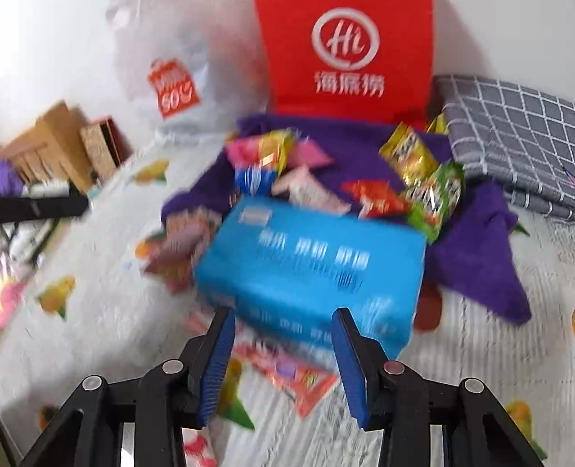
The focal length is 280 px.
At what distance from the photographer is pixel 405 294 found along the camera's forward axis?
153 millimetres

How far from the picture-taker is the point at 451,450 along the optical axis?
0.047 m

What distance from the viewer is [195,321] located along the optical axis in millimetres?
181

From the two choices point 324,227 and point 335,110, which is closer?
point 324,227

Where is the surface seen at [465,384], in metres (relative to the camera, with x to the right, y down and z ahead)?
(0.053, 0.044, 0.060)

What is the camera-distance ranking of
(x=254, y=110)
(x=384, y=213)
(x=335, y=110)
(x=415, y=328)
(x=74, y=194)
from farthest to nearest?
(x=254, y=110) > (x=335, y=110) > (x=384, y=213) > (x=415, y=328) > (x=74, y=194)

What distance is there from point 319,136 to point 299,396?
1.081 ft

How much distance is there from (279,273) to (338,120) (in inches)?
10.66

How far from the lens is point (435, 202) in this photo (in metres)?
0.232

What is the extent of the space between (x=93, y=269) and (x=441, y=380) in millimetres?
377

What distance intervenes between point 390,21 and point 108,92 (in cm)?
70.9

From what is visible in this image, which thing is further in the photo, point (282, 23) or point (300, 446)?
point (282, 23)

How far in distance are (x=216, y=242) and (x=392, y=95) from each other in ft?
0.960

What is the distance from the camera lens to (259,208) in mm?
219

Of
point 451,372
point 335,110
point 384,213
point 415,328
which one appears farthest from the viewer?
point 335,110

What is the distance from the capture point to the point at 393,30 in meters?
0.248

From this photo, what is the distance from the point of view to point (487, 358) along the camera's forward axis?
0.161 meters

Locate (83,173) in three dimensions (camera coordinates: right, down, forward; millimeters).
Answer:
(-668, -203, 715)

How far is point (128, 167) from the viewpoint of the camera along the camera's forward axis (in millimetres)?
435

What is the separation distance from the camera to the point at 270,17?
0.280 meters

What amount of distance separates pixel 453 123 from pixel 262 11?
0.286m

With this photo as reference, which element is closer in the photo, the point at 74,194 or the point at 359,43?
the point at 74,194

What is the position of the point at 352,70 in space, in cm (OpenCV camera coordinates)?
(8.5, -21.2, 30.9)
